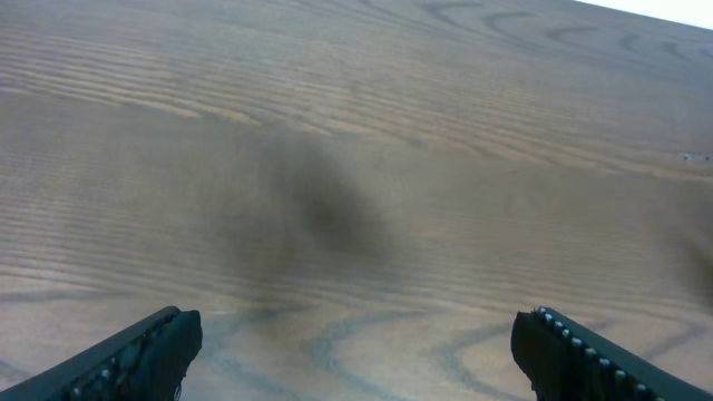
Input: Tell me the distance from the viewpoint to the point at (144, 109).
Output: The point at (144, 109) is at a depth of 36.5 cm.
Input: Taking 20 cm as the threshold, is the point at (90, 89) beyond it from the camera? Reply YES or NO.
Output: YES.
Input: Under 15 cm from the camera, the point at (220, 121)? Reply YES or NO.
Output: NO.
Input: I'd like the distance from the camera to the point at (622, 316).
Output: The camera is separated from the point at (622, 316) by 36.1 cm.
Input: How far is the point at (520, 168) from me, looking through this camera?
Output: The distance between the camera and the point at (520, 168) comes out to 42.2 cm.
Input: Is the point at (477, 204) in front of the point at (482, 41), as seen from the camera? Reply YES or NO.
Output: YES.
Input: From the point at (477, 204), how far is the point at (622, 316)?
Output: Going straight from the point at (477, 204) to the point at (622, 316) covers 18.1 cm.
